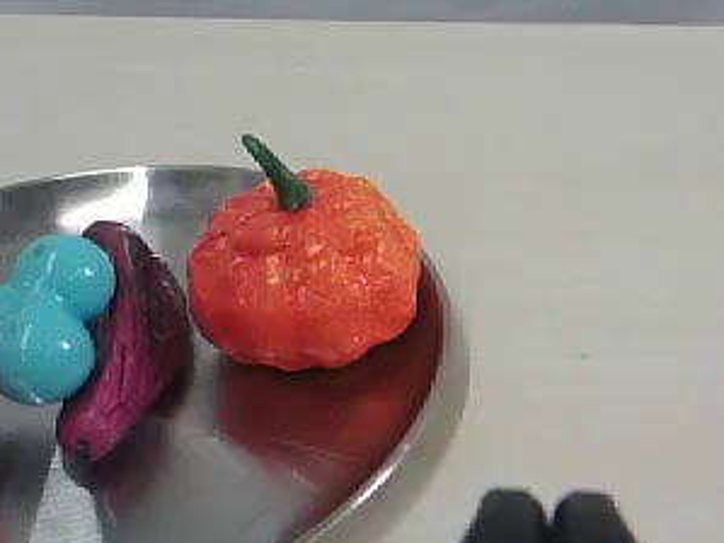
sensor-to-pixel column 23, row 294 distance - 15.9 inches
Distance (the orange pumpkin at column 306, row 267, pixel column 18, row 267) - 3.7 inches
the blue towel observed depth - No blue towel in view
camera range to the turquoise bone - 15.5 inches
can see the purple toy - YES
pixel column 587, row 357 compared to pixel column 587, row 88, nearer - Pixel column 587, row 357
silver plate in view - YES
